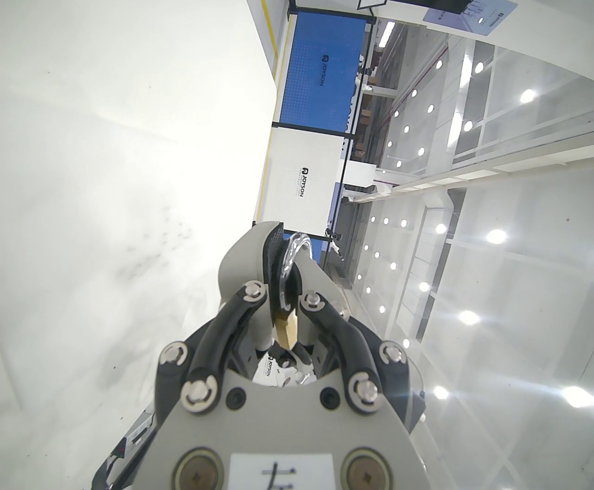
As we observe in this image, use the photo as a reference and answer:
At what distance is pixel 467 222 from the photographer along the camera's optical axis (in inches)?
263.78

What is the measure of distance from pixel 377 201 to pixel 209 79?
11018 mm

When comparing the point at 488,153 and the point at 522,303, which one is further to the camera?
the point at 488,153

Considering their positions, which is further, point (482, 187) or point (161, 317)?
point (482, 187)

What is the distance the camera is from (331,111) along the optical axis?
303.8 centimetres

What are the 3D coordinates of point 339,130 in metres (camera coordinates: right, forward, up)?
(0.716, 3.079, 1.630)

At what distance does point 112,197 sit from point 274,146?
3.398 metres

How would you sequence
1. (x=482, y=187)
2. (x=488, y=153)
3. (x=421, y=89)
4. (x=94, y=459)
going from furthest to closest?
(x=421, y=89) > (x=482, y=187) > (x=488, y=153) > (x=94, y=459)

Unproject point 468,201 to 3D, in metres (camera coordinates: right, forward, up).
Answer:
(5.692, 6.788, 1.422)

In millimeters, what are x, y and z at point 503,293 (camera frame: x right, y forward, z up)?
(5576, 5441, -1226)

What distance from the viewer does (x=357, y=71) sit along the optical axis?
9.420 ft

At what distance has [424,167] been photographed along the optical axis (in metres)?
7.186

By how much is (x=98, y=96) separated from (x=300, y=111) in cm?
347.9

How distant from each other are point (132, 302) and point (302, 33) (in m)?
3.997

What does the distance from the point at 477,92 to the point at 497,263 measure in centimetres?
458.0

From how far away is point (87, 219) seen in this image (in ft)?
0.512

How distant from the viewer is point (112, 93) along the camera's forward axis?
0.149 m

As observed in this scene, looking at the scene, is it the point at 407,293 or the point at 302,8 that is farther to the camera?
the point at 407,293

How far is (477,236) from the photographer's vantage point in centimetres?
632.7

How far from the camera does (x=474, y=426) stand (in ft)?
17.870

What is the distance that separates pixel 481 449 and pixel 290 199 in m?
8.024

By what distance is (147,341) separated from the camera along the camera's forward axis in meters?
0.273

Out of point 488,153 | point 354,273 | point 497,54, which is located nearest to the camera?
point 497,54
